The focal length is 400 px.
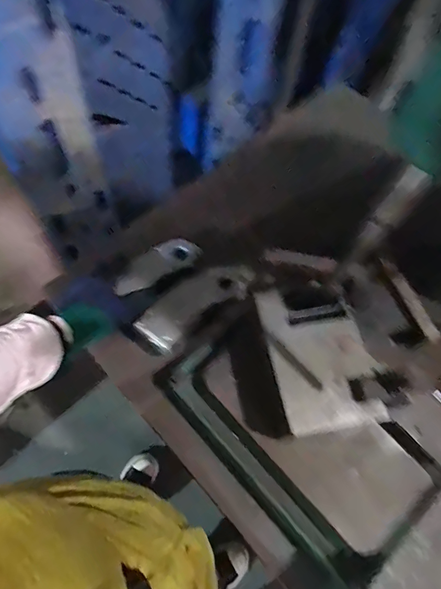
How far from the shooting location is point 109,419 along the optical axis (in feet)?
4.26

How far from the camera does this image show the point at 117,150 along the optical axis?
3.141 ft

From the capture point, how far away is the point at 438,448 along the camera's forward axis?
54.8cm

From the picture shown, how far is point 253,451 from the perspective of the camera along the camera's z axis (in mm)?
569

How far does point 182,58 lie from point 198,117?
12.3cm

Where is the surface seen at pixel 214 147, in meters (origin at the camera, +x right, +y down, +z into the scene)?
(-0.017, -0.362, 0.990)

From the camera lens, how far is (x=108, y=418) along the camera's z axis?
1.30 m

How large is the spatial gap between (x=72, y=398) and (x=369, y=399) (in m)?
1.08

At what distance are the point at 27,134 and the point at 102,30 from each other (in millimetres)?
215

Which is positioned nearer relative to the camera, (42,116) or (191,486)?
(42,116)

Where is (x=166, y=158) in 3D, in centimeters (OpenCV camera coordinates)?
(-14.9, -37.1, 108.8)

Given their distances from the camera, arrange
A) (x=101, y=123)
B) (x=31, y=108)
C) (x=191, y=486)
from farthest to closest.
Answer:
(x=191, y=486) → (x=101, y=123) → (x=31, y=108)

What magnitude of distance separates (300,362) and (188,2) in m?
0.73

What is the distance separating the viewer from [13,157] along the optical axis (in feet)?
2.36

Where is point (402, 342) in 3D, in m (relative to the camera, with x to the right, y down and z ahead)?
(0.257, 0.069, 0.582)

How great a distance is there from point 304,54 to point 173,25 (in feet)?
0.97

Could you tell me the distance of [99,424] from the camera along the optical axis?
4.233ft

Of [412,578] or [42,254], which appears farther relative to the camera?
[42,254]

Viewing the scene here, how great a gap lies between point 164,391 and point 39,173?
1.656ft

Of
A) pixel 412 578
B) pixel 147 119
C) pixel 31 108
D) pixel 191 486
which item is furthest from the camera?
pixel 191 486

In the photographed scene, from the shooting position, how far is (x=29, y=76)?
0.54 m

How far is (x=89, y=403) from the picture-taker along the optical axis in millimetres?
1297

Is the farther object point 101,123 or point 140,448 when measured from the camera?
point 140,448
